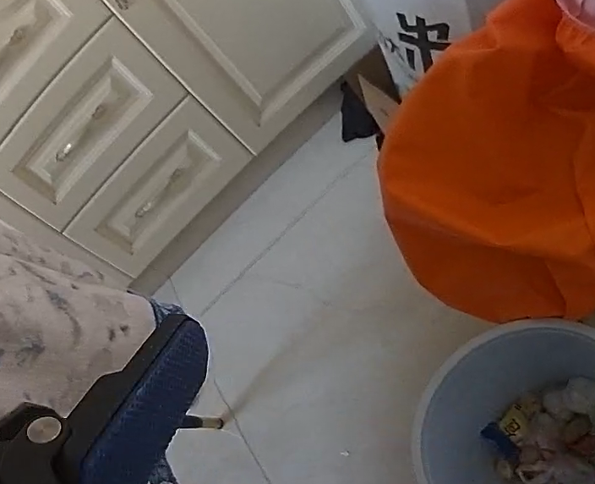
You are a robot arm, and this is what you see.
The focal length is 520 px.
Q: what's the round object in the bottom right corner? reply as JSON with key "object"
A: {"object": "trash bin"}
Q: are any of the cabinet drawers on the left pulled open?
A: no, all closed
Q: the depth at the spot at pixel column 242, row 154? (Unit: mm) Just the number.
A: 1121
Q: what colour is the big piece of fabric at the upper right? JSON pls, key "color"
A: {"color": "orange"}
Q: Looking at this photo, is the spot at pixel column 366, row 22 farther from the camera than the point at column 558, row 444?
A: Yes.
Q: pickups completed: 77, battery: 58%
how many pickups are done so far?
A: 77 pickups
